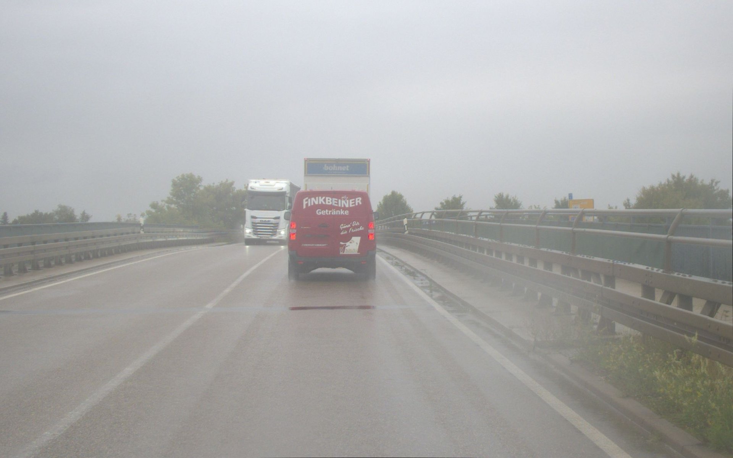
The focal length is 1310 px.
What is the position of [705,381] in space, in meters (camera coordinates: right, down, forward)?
(2.22, 1.02, 8.53)

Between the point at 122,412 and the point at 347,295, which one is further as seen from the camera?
the point at 347,295

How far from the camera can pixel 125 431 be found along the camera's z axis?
8.91 metres

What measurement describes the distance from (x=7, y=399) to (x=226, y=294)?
12267 millimetres

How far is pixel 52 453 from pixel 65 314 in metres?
10.6

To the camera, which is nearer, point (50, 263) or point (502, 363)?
point (502, 363)

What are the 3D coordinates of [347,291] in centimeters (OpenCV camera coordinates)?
(-33, 135, 2647)

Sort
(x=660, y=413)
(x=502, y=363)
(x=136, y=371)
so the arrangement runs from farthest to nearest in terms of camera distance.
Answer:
1. (x=502, y=363)
2. (x=136, y=371)
3. (x=660, y=413)

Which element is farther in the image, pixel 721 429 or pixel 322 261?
pixel 322 261

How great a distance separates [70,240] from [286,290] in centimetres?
1121

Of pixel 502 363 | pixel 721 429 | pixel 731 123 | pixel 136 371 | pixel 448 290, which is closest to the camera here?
pixel 721 429

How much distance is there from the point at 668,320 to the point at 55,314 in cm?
989

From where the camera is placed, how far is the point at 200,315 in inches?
720

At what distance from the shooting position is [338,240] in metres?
26.2

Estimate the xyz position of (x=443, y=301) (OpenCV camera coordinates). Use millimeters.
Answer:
(1271, 1229, 21063)

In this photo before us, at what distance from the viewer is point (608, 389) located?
10621 mm

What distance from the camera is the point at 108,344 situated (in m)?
14.4

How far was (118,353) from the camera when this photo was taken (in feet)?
44.4

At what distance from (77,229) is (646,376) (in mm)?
30197

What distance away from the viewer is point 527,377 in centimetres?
1167

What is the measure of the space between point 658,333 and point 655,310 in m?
0.24

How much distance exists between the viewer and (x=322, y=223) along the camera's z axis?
26374 mm

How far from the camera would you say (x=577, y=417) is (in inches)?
371
